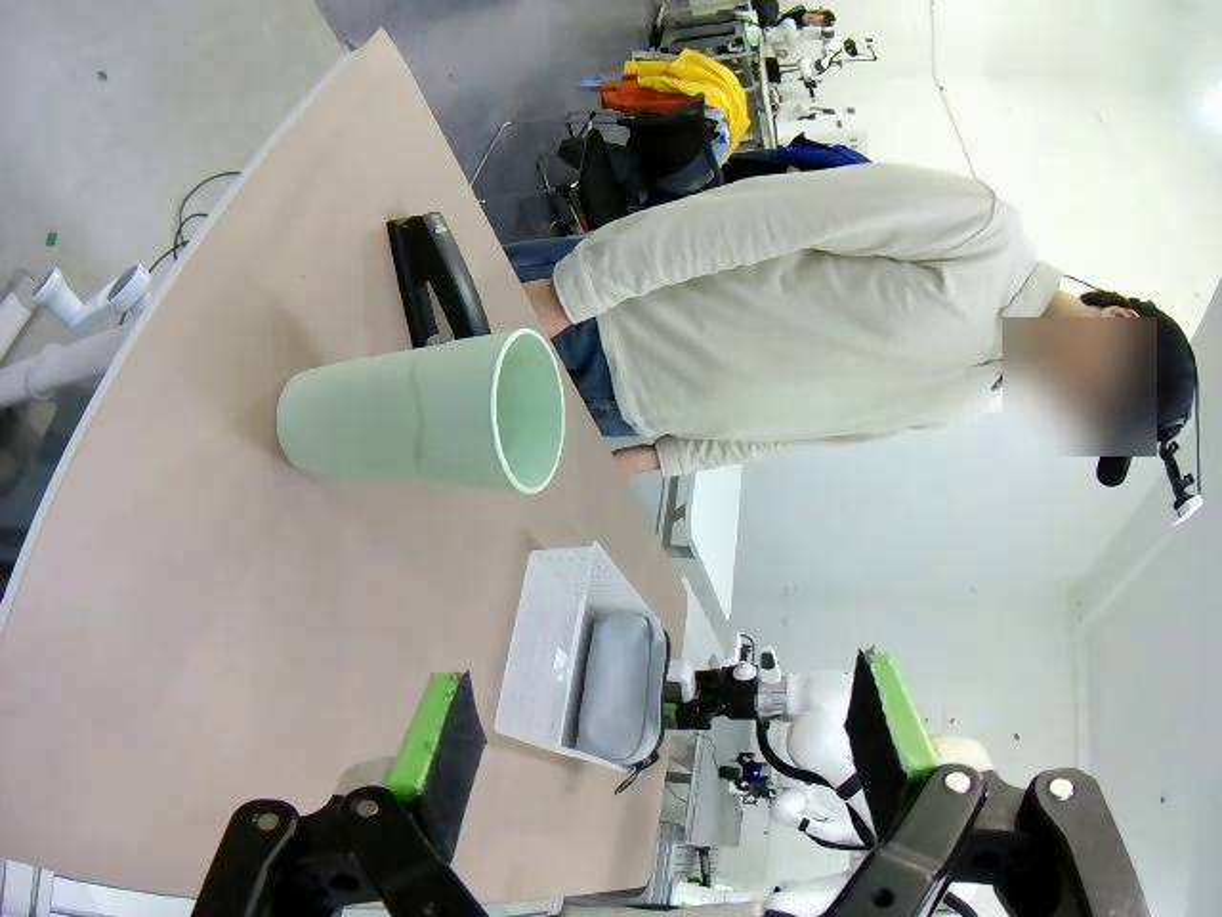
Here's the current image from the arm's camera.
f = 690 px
1. Is the pale green cup near x=464, y=411's width bigger than 200 mm?
A) Yes
B) No
B
